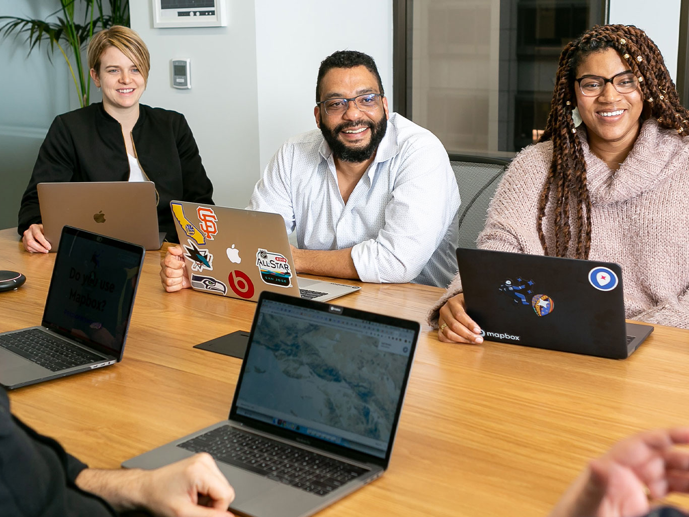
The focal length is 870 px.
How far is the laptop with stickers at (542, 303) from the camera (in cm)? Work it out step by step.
Opposite edges: (463, 306), (652, 327)
True span ~ 35.7 cm
Span in pixels = sqrt((652 - 463)**2 + (327 - 306)**2) = 190 px
Distance from the camera = focal length * true span / span in pixels = 870 * 35.7 / 190 = 163.5 cm
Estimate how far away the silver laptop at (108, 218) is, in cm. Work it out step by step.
Opposite edges: (41, 216), (157, 216)
True span ~ 34.2 cm
Span in pixels = 157 - 41 = 116 px
Distance from the camera = focal length * true span / span in pixels = 870 * 34.2 / 116 = 256.5 cm
